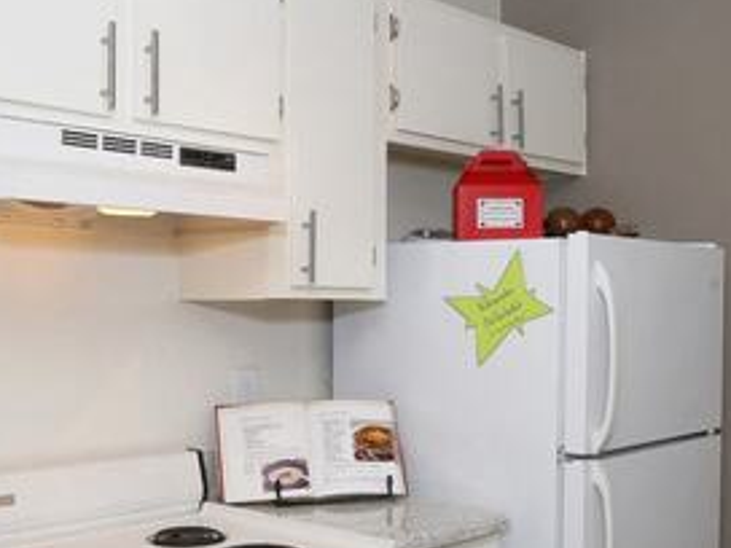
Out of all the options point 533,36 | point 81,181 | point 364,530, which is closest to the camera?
point 81,181

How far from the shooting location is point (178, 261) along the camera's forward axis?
9.15 ft

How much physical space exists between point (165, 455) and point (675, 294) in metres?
1.39

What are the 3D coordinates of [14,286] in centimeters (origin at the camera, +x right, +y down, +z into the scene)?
(-77, 3, 241)

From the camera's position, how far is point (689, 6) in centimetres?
345

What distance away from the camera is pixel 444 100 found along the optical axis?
10.1ft

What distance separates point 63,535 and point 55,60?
1.02 m

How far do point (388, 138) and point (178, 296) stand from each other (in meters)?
0.68

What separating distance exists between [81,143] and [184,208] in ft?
0.89

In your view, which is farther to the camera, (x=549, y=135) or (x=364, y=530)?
(x=549, y=135)

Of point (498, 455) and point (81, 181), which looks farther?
point (498, 455)

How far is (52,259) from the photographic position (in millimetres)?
2485

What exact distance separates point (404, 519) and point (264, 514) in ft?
1.07

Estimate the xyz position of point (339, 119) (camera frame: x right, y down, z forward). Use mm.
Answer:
(-65, -377, 2736)

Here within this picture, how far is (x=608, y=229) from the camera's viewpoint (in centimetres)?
311

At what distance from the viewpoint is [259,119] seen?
252 cm

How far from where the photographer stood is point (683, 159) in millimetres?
3462

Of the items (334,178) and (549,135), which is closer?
(334,178)

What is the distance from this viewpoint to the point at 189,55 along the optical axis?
2354 millimetres

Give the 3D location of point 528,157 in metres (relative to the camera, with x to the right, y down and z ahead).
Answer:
(0.48, -0.35, 3.42)

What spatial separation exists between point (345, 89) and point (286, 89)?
0.70ft

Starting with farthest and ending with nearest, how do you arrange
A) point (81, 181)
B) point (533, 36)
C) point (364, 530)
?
point (533, 36) > point (364, 530) > point (81, 181)

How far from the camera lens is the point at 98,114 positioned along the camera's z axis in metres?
2.17
